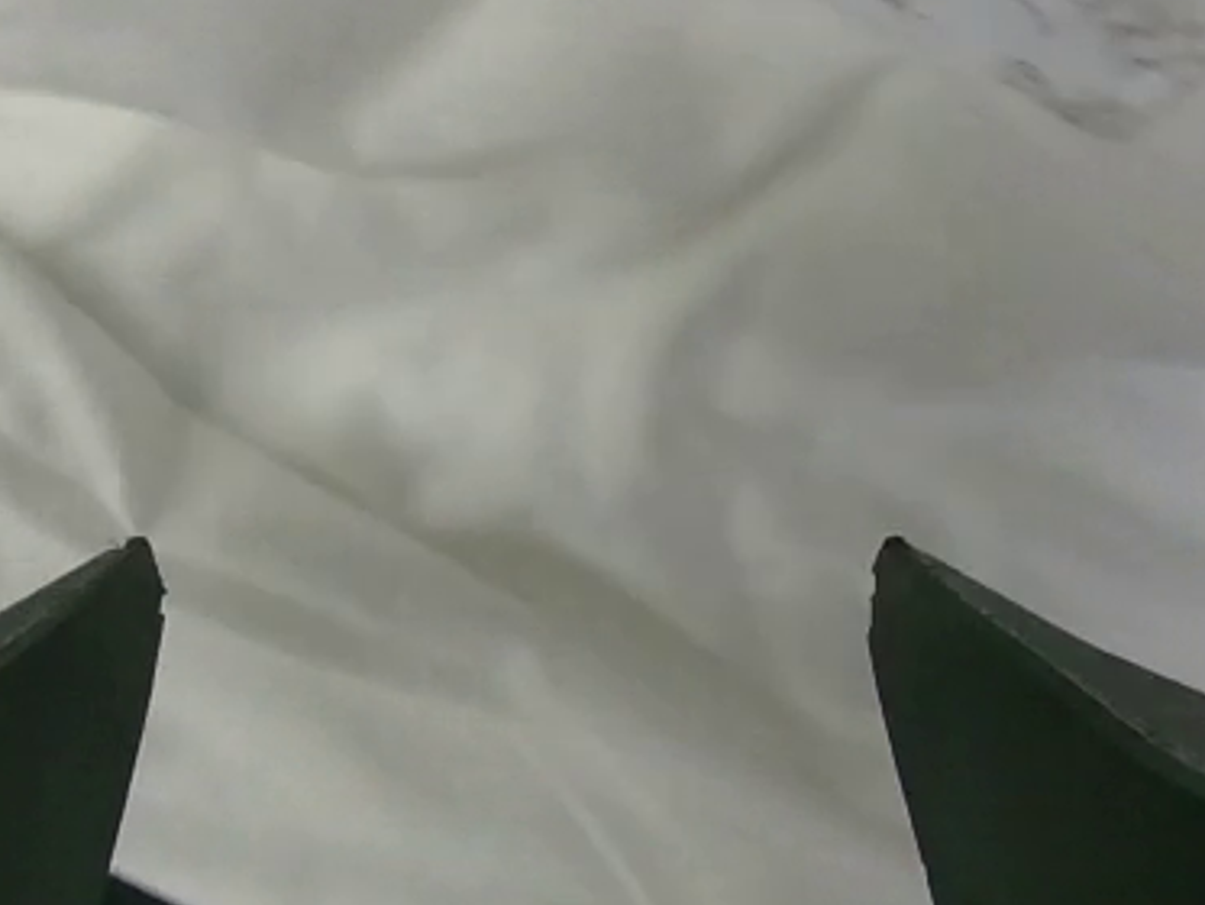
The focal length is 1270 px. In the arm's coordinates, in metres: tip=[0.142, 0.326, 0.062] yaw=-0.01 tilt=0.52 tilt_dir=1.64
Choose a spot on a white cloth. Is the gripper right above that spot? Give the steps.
White cloth: at (515, 308)
Where the gripper would land: (524, 455)
Error right in the picture ≈ -0.001 m
Error up in the picture ≈ 0.023 m
Picture right, in the arm's axes = (cos(yaw), sin(yaw)) = (cos(-0.01), sin(-0.01)) = (1.000, -0.010)
Picture up, in the arm's axes = (-sin(yaw), cos(yaw)) = (0.010, 1.000)
Move = error right · picture right + error up · picture up = -0.001 · (1.000, -0.010) + 0.023 · (0.010, 1.000) = (-0.001, 0.023) m
New position = tip + move = (0.142, 0.326) + (-0.001, 0.023) = (0.141, 0.349) m
Distance to move = √((-0.001)² + 0.023²) = 0.023 m
Lined up (within 0.02 m)? 0.023 ≥ 0.02, so no
